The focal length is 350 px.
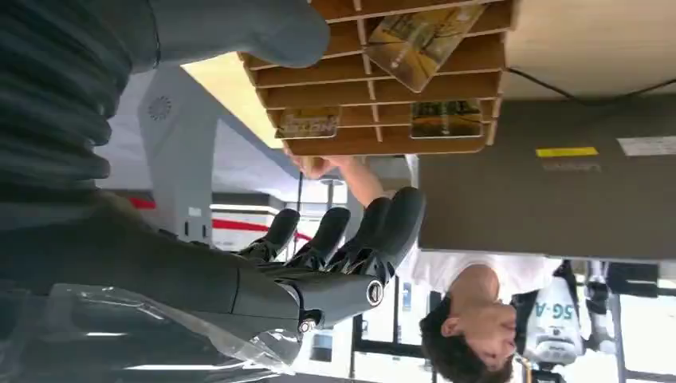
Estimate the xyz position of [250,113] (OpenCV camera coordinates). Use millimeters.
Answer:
(-155, -141, 609)

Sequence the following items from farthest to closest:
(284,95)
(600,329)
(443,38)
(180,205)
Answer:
(600,329) > (180,205) > (284,95) > (443,38)

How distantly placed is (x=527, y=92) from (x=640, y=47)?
0.418 ft

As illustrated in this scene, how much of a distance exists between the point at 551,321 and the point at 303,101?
205.3 cm

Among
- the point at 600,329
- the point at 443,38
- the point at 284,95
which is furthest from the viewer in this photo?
the point at 600,329

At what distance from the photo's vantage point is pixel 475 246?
365 millimetres

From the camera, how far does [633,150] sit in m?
0.41

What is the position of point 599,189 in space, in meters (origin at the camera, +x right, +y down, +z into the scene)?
(0.296, -0.005, 0.388)

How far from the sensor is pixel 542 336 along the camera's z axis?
5.916 feet

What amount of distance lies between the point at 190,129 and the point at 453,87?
1.15m

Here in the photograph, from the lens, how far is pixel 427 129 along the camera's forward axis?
10.65 inches

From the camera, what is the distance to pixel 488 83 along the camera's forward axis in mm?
274

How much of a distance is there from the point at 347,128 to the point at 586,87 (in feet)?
1.15

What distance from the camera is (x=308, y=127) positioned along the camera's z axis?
0.30 m

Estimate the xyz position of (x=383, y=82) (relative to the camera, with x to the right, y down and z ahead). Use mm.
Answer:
(38, -95, 294)

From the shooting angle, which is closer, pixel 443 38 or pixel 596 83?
pixel 443 38

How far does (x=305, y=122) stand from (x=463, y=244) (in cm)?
21.1

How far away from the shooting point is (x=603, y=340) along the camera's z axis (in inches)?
73.11

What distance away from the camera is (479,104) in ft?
0.91

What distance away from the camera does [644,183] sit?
38.4 cm

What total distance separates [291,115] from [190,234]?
0.99 meters

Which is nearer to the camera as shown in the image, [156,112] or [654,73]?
[654,73]

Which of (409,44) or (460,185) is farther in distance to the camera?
(460,185)
